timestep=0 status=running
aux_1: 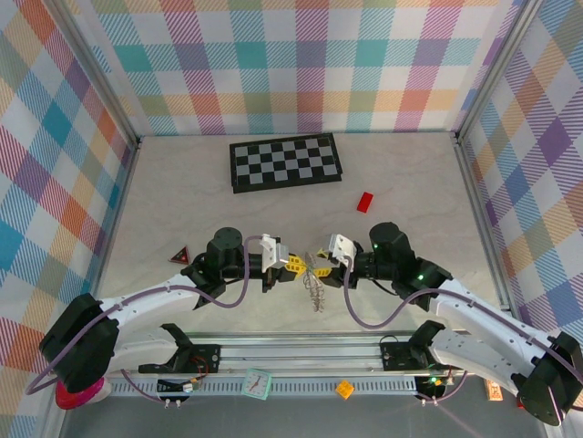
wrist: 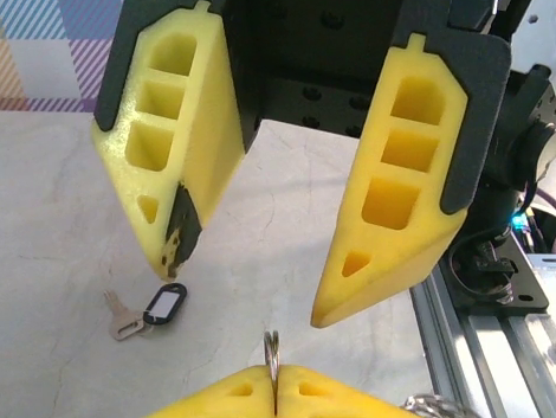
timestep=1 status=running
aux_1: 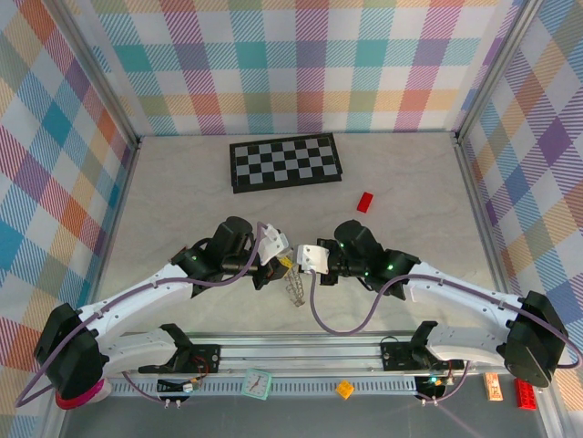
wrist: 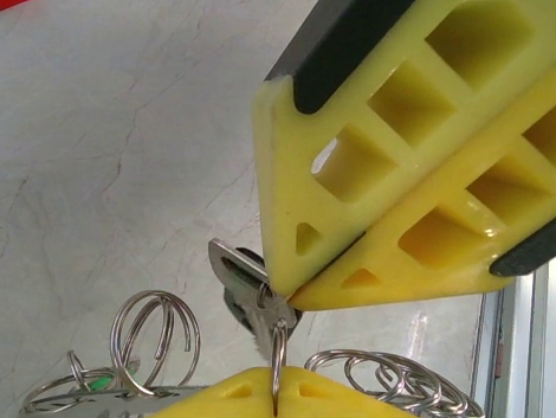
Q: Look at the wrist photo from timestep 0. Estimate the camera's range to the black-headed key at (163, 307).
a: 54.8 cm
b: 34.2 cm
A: b
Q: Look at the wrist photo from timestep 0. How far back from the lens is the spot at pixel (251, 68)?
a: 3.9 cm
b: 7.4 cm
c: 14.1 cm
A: c
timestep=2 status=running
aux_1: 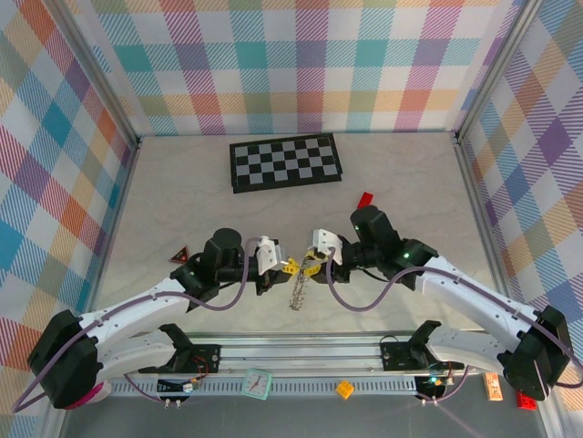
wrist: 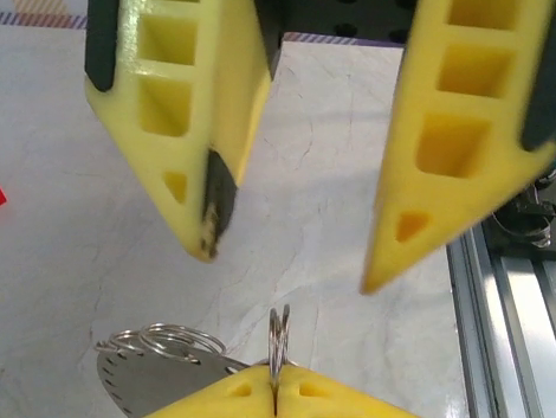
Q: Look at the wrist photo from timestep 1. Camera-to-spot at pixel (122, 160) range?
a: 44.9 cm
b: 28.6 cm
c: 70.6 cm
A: b
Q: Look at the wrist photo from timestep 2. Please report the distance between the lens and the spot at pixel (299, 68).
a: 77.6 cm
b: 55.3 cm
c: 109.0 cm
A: b
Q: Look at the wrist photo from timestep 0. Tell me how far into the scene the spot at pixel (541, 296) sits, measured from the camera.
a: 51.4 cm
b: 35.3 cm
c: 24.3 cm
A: b
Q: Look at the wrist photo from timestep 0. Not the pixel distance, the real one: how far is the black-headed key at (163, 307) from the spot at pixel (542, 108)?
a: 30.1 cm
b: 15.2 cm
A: a
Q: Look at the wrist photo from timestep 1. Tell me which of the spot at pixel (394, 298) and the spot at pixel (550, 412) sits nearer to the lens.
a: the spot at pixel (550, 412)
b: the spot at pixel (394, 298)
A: b
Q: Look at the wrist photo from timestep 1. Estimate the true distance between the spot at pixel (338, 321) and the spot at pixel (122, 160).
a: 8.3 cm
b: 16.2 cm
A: b
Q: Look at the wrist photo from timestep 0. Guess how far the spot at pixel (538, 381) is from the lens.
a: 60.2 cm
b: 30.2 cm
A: b
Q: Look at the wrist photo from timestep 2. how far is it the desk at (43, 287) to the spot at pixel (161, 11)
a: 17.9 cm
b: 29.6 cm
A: b
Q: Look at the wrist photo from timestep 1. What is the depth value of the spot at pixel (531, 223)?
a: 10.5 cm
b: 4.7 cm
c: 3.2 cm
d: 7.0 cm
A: d
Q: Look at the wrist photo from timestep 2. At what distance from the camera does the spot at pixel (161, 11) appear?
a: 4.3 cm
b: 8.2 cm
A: b
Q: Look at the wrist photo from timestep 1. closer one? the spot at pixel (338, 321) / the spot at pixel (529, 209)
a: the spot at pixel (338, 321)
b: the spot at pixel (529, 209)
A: b
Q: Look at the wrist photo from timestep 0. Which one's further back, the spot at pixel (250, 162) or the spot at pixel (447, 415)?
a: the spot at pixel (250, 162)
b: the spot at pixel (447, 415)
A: a
